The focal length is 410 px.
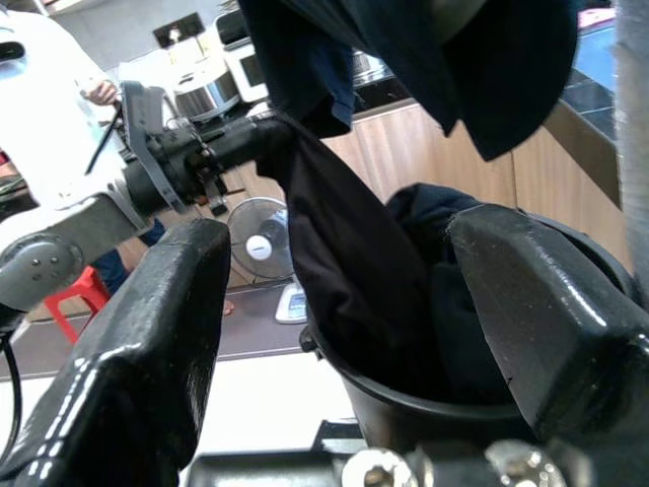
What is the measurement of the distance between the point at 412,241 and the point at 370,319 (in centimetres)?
8.7

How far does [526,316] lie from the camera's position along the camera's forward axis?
7.0 cm

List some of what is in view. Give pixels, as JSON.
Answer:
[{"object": "person", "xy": [47, 111]}]

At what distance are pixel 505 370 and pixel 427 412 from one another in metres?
0.23

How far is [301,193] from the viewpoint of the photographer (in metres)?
0.34

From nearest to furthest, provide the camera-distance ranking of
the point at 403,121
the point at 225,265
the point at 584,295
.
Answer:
the point at 584,295, the point at 225,265, the point at 403,121

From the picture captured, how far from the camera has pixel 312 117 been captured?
1.782 ft

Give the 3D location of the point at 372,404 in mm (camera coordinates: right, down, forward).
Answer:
(40, 135, 331)

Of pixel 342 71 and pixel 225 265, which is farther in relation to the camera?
pixel 342 71

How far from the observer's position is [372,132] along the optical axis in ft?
3.76

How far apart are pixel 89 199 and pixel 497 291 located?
0.28m

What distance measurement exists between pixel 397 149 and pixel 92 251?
3.164 feet

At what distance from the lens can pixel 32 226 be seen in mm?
273

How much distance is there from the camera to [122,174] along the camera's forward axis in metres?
0.29

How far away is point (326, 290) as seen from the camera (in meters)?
0.35

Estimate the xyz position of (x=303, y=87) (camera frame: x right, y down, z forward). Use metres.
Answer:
(-0.025, -0.192, 0.519)

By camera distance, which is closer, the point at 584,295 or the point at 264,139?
the point at 584,295

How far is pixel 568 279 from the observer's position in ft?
0.21
